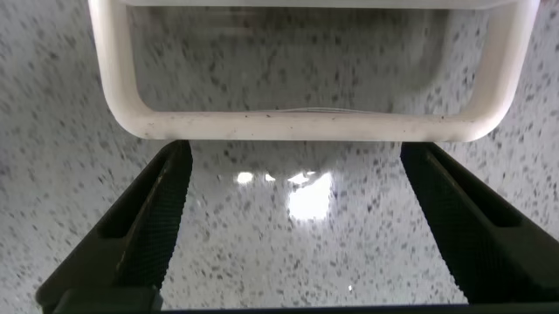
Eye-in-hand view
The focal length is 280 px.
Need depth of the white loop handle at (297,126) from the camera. About 10.7 centimeters from the camera.
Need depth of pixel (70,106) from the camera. About 14.3 centimeters from the camera.
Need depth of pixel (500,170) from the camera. About 15.5 centimeters from the camera.
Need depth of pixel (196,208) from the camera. About 16.0 centimeters from the camera.
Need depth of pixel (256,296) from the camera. About 17.9 centimeters from the camera.
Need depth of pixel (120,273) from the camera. About 6.3 centimeters from the camera.
